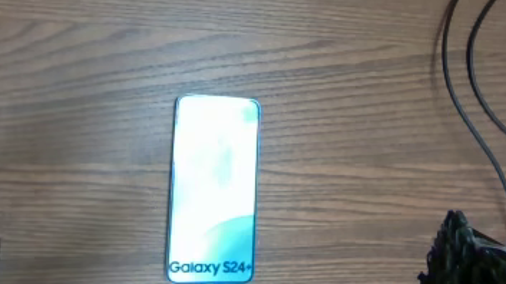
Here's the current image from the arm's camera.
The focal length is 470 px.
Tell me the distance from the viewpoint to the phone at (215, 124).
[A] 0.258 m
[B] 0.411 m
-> B
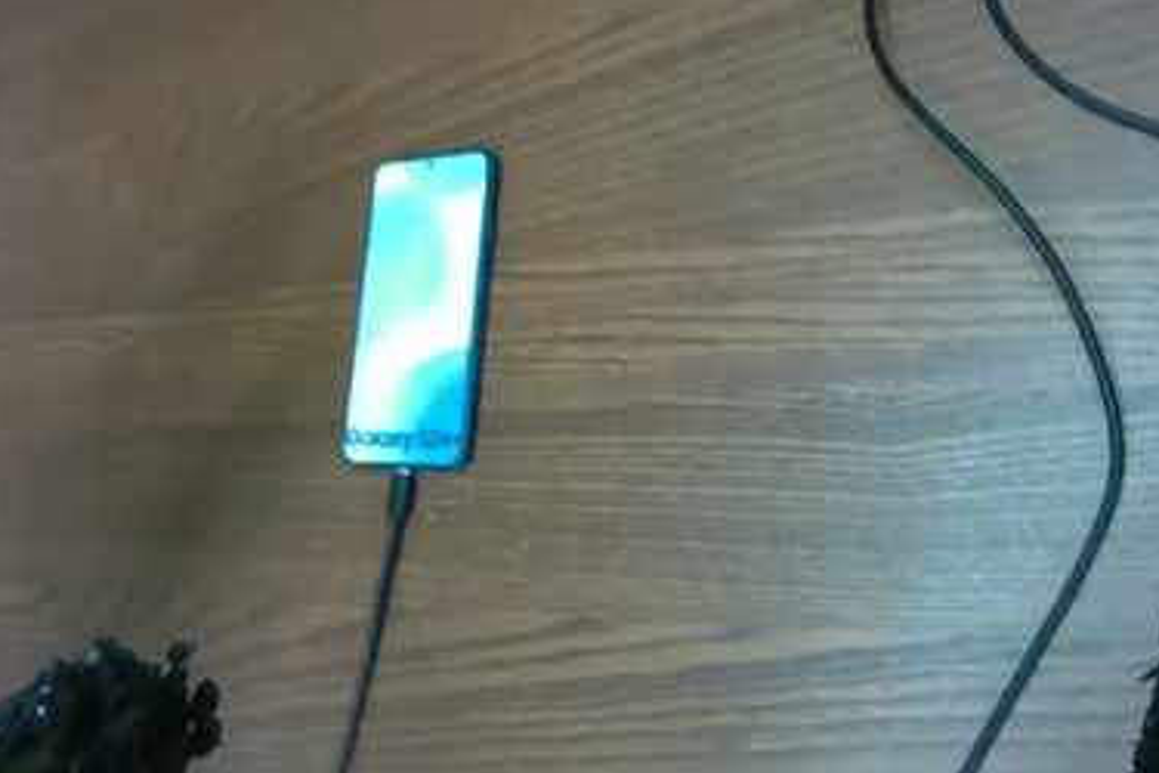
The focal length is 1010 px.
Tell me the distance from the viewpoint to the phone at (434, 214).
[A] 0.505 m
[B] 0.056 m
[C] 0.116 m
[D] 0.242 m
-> A
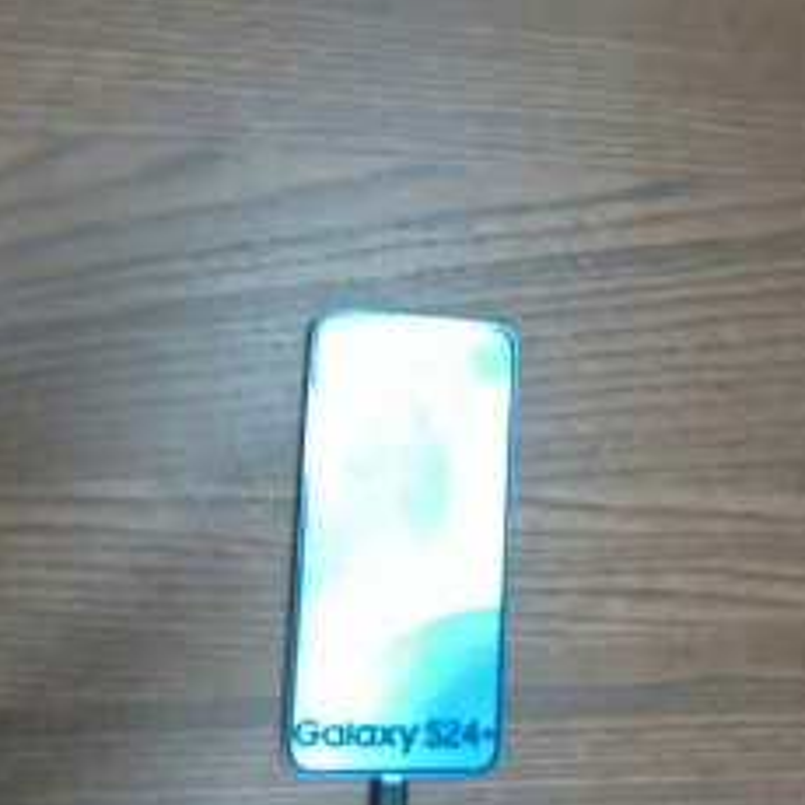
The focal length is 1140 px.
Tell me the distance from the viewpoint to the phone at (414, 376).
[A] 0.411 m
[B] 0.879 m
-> A
